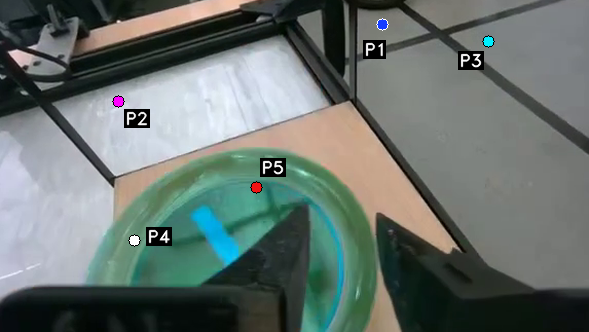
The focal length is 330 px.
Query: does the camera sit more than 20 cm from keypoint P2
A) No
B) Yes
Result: B
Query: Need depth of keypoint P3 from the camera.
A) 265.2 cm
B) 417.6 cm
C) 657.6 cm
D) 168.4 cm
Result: D
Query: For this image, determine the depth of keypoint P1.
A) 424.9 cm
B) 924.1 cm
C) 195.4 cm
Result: C
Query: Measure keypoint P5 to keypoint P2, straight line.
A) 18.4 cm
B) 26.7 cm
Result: B
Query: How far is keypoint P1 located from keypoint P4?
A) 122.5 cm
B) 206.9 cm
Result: B
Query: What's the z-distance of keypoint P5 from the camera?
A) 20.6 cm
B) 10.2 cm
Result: A
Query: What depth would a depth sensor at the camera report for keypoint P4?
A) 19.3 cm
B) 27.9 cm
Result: A
